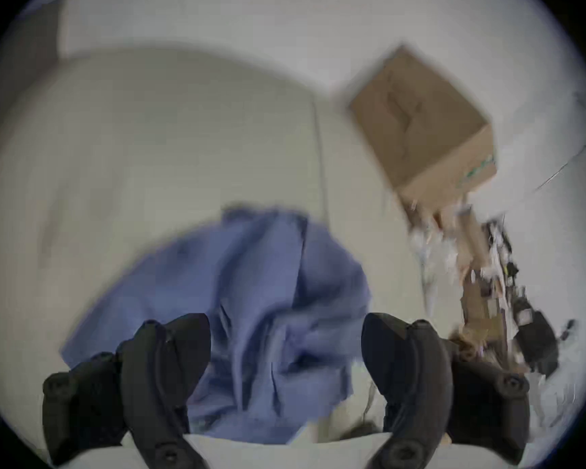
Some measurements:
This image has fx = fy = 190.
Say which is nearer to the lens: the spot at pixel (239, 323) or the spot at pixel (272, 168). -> The spot at pixel (239, 323).
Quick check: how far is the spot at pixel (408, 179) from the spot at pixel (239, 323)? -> 74.3 cm.
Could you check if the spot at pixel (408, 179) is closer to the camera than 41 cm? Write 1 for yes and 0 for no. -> 0
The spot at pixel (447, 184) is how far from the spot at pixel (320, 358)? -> 87.0 cm.
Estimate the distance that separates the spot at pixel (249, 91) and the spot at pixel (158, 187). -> 43.1 cm.
